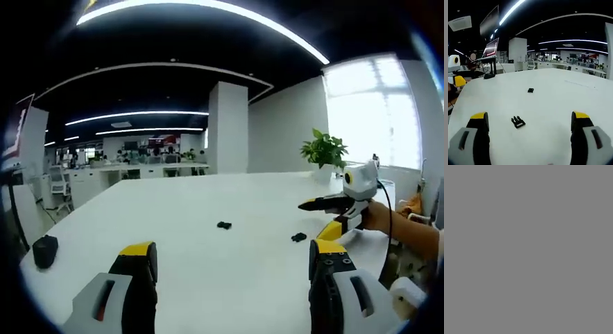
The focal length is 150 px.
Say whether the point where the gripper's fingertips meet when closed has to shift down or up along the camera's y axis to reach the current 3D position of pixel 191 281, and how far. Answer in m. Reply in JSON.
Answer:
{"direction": "down", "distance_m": 0.085}

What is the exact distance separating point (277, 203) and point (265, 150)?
312.4 centimetres

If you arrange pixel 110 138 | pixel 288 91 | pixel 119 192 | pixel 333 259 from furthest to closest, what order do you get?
pixel 110 138, pixel 288 91, pixel 119 192, pixel 333 259

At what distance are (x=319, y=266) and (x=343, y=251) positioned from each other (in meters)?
0.03

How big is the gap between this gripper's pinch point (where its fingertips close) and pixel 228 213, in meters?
0.26

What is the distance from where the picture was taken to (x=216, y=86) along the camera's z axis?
289.9cm

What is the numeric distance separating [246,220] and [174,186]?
0.47 meters

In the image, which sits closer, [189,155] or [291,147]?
[291,147]

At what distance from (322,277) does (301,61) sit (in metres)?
3.02

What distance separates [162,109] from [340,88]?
474.1 cm

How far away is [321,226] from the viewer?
27.4 centimetres

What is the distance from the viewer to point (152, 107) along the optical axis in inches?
152.18

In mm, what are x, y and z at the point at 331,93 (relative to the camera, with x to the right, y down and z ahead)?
(1785, -1396, 1790)

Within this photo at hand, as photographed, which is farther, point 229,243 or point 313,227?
point 313,227

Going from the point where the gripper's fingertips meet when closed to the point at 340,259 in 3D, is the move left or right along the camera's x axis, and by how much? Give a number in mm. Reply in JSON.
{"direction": "right", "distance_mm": 74}

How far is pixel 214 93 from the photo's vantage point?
3047 mm

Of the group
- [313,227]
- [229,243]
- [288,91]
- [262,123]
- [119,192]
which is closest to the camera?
[229,243]

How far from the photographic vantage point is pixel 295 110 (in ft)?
8.21

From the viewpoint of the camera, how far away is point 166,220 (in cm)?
32.1

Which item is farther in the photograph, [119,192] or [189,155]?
[189,155]

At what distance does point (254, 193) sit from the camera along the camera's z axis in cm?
58.0

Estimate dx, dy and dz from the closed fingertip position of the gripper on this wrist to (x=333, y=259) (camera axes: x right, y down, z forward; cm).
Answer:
(6.8, 0.3, -6.2)

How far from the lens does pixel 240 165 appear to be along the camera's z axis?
3.21 meters

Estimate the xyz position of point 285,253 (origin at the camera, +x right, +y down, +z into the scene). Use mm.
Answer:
(93, 130, 204)

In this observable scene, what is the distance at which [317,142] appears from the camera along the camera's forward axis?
0.88 metres

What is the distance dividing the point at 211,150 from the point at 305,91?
237.4 cm

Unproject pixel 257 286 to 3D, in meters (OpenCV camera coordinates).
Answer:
(0.036, 0.137, 0.140)
